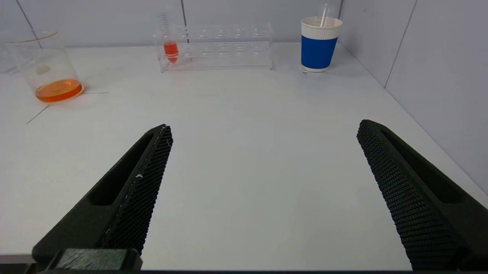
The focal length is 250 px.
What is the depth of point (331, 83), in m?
0.469
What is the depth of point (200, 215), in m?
0.250
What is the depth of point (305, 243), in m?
0.224
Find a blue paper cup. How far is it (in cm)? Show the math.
Location: (319, 36)
Endpoints: (321, 26), (321, 71)
Span in the image = 71 - 26 = 45 px
True span ≈ 8.8 cm
Depth = focal length * true span / span in the image = 250 * 8.8 / 45 = 48.9 cm
